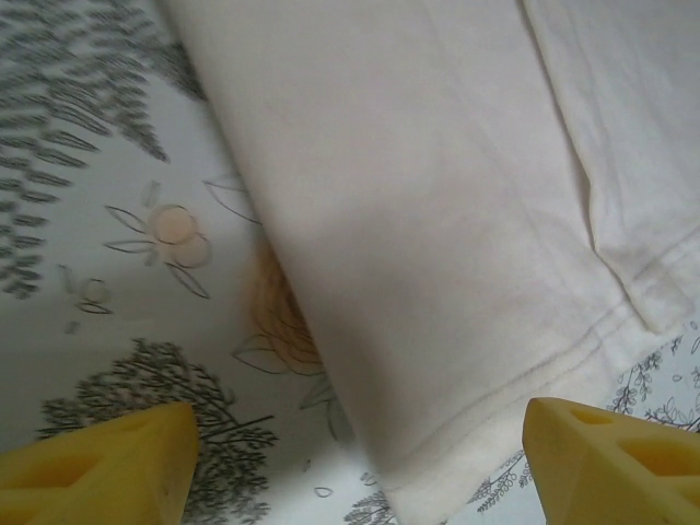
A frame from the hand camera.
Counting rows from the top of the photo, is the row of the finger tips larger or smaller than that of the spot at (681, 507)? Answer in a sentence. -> The row number is smaller for the finger tips.
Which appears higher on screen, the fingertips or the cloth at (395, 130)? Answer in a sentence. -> In the picture, the cloth at (395, 130) appears higher than the fingertips.
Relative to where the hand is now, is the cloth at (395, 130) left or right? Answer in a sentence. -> I'm going with right.
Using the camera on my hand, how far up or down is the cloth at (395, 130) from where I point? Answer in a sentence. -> Offset is 5.2 centimeters up.
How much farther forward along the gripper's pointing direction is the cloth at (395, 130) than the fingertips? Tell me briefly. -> 6.3 centimeters more.
